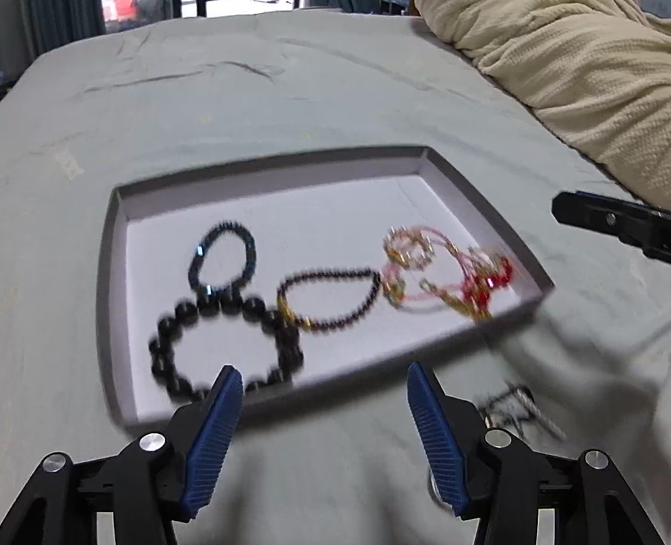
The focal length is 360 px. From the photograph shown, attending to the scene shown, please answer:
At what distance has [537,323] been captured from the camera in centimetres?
24.9

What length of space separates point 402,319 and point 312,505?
13.0 cm

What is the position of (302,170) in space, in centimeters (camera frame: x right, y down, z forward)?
(-2.8, -8.8, 29.8)

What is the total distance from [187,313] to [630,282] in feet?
1.449

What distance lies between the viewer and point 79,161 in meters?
0.307

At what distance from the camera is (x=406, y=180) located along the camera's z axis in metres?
0.340

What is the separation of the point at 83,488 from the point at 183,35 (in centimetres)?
87.6

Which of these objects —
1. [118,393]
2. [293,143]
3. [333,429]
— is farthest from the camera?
[293,143]

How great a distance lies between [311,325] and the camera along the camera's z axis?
216 millimetres

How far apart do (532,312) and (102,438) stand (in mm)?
306

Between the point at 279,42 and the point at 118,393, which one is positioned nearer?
the point at 118,393

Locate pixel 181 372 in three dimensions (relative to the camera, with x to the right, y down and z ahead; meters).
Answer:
(-0.087, 0.056, 0.184)

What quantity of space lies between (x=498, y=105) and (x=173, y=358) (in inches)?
26.13

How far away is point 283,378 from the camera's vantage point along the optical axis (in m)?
0.185

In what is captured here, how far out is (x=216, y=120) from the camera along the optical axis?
37.6 centimetres

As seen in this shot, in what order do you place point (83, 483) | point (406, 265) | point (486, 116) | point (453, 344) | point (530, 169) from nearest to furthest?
point (83, 483)
point (453, 344)
point (406, 265)
point (530, 169)
point (486, 116)

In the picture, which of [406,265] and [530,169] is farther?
[530,169]

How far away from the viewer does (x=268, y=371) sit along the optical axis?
18.6cm

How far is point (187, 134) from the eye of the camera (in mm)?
352

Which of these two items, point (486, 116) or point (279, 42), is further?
point (279, 42)

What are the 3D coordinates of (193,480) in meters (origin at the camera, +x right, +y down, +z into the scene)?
(-0.031, 0.046, 0.064)

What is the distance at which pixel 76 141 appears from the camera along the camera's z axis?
1.090 ft

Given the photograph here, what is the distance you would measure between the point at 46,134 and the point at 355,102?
0.437 meters
